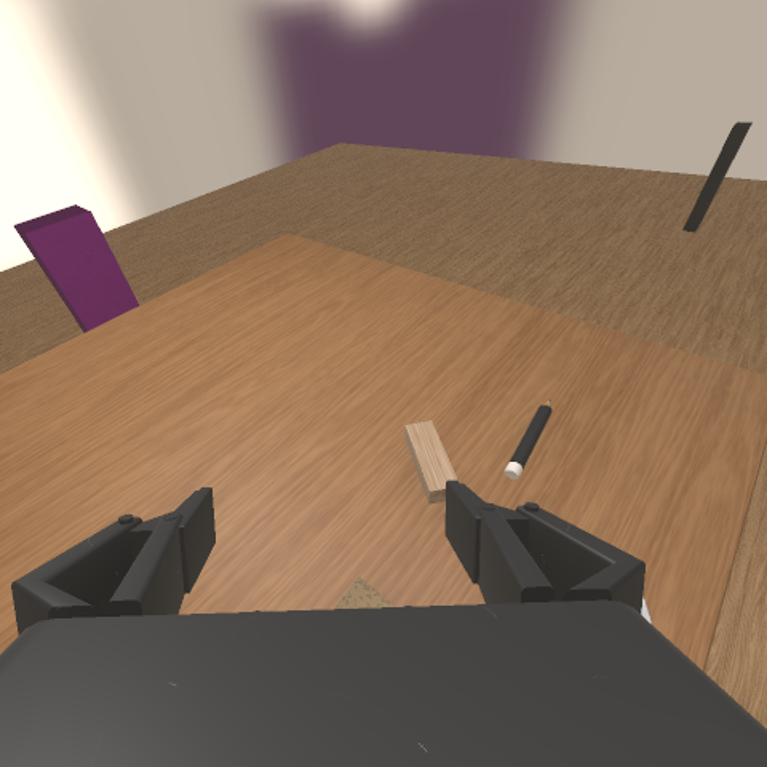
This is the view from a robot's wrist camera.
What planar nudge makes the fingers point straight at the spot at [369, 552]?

4 cm right, 16 cm down

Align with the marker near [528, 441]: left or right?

right

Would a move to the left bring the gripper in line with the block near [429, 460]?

no

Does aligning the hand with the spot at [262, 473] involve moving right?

no

